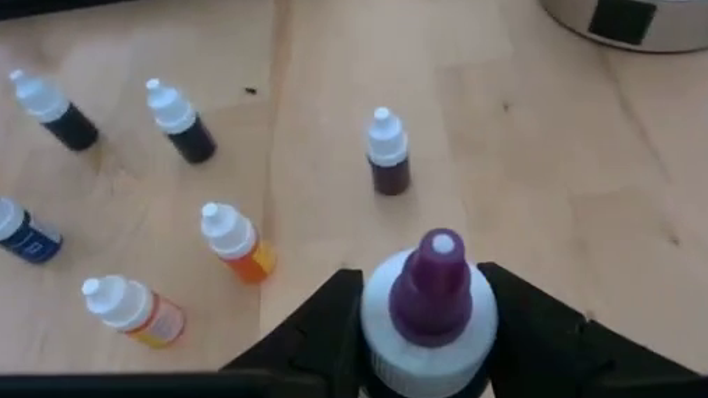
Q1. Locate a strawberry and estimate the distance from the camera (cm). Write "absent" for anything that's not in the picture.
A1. absent

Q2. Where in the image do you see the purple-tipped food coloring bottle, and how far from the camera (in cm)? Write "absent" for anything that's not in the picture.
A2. (429, 316), 7.9 centimetres

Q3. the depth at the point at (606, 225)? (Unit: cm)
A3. roughly 19.1 centimetres

